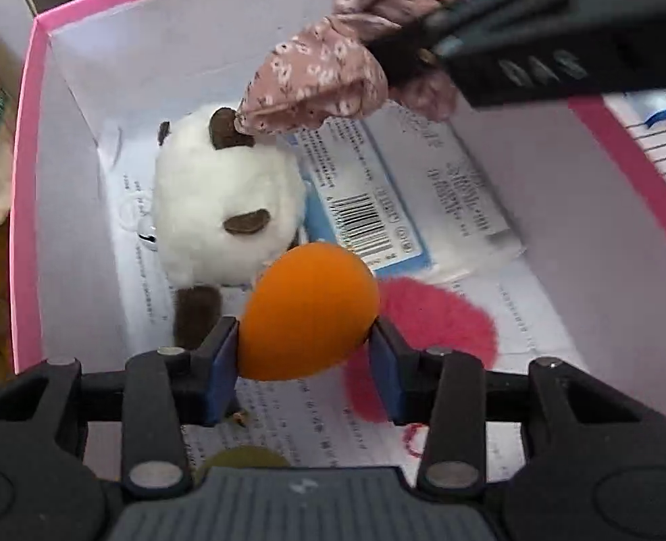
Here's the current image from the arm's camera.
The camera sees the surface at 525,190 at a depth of 22.5 centimetres.
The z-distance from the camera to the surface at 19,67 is 97.1 centimetres.
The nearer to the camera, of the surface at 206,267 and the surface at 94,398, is the surface at 94,398.
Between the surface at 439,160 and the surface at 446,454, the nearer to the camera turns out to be the surface at 446,454.
